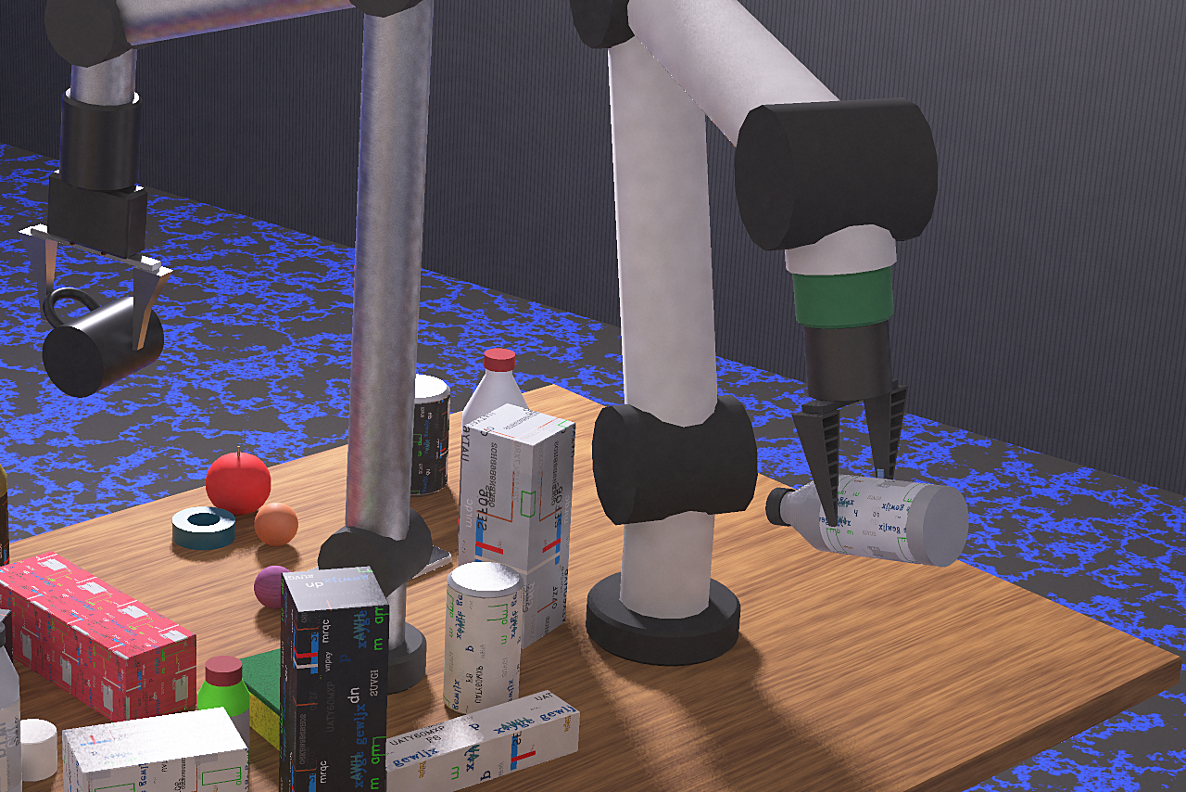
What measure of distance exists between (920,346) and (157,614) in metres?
2.984

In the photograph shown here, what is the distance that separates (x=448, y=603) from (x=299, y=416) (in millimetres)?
2736

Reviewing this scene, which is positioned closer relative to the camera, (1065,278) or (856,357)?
(856,357)

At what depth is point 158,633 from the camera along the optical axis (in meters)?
2.254

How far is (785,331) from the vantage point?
5.263 meters

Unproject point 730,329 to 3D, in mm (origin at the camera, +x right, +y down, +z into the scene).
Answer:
(278, -134, 5343)

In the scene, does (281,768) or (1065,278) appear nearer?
(281,768)

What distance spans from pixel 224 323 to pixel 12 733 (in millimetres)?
3360

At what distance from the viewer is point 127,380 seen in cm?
508.6

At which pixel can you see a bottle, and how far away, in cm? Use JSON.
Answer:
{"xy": [878, 519], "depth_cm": 200.0}

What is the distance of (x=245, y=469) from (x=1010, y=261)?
257.2 centimetres

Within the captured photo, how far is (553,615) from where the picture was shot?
2.444 m

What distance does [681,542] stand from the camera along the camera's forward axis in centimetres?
238.1

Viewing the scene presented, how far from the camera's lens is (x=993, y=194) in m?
4.899

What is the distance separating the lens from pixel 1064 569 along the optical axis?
14.770 ft

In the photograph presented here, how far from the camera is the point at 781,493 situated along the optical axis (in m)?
2.087

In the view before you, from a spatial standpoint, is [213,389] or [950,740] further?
[213,389]

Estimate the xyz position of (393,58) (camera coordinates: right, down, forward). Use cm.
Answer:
(-16.0, -27.0, 211.8)
